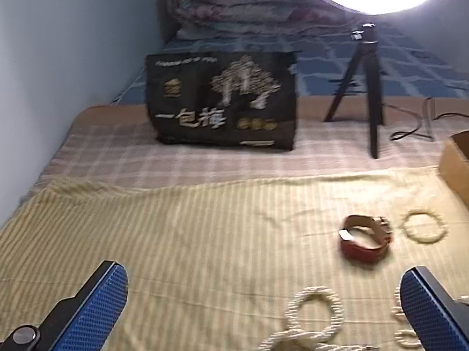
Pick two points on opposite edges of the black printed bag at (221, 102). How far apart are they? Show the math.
Actual size ≈ 14.0 cm
Edge pixels: (221, 52), (221, 144)
Size in the image = 144 - 52 = 92 px
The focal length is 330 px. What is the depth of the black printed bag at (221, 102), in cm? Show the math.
Distance from the camera = focal length × actual size / size in the image = 330 × 14.0 / 92 = 50.2 cm
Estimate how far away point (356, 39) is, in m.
0.447
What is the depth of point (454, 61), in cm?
167.8
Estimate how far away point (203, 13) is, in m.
1.070
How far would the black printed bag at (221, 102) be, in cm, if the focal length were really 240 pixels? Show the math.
Distance from the camera = focal length × actual size / size in the image = 240 × 14.0 / 92 = 36.5 cm
